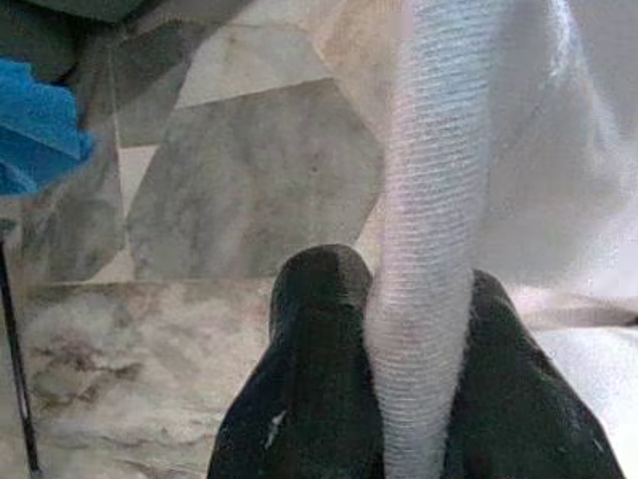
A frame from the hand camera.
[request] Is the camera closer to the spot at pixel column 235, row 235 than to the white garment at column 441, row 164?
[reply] no
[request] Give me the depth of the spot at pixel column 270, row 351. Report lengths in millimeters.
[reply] 67 mm
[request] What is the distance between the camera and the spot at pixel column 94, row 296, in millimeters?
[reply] 1159 mm
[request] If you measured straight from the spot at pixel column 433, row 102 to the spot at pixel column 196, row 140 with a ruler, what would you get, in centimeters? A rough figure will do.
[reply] 105 cm
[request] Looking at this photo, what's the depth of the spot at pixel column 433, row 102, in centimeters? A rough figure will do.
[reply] 6 cm
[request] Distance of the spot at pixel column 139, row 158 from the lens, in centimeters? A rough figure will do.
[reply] 114 cm
